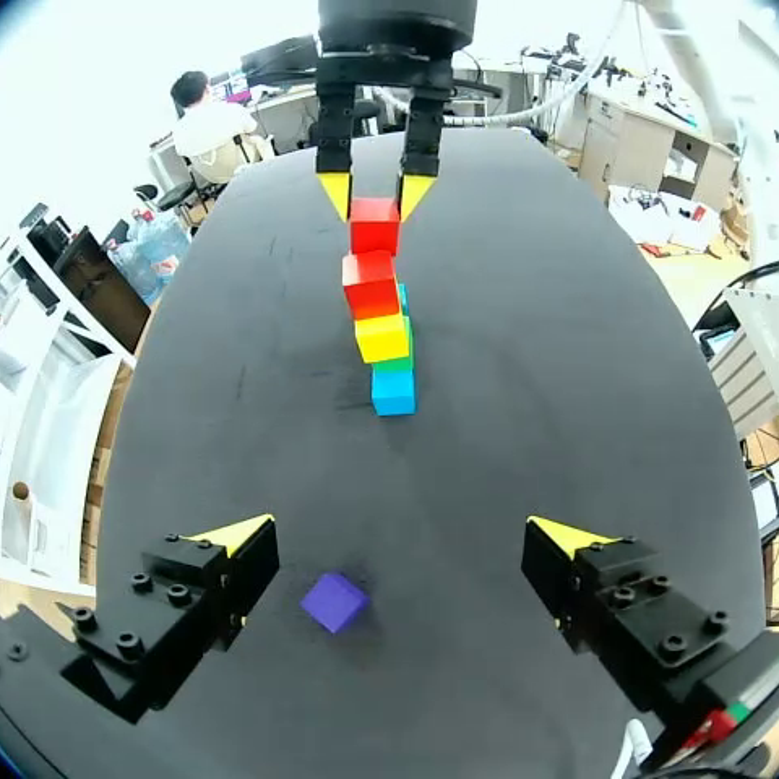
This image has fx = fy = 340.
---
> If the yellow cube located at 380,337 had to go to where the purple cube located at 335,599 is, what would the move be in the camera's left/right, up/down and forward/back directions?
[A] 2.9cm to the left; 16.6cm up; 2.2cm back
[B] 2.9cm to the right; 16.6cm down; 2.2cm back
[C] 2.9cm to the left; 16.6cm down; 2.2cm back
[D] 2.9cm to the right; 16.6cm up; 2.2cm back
C
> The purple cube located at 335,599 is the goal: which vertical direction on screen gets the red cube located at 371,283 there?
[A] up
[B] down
B
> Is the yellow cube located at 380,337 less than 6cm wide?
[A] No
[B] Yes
B
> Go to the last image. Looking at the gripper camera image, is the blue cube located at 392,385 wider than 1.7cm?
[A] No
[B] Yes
B
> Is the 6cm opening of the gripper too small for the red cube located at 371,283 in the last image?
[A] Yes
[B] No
B
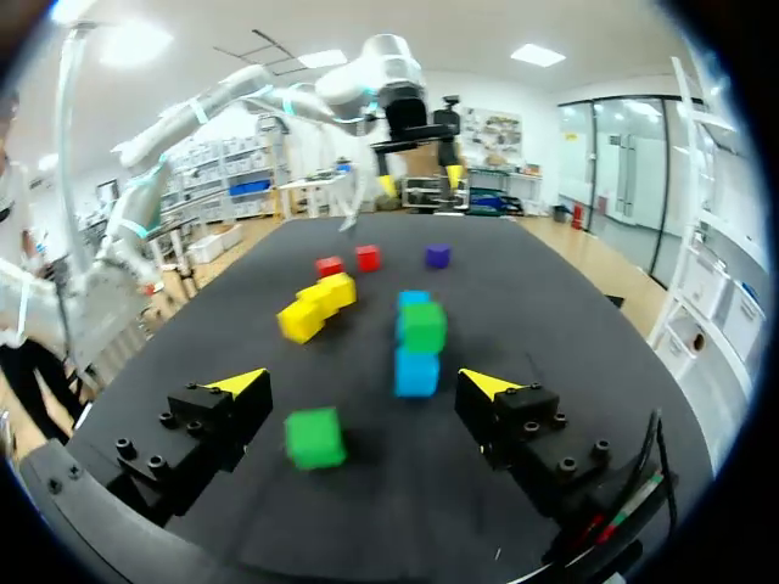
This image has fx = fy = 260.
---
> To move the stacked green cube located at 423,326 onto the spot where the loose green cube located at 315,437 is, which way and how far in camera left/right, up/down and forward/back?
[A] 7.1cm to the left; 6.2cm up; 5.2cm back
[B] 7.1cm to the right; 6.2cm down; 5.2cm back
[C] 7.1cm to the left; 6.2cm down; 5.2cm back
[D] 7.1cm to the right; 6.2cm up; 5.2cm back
C
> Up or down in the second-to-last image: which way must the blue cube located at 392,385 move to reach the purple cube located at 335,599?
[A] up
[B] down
B
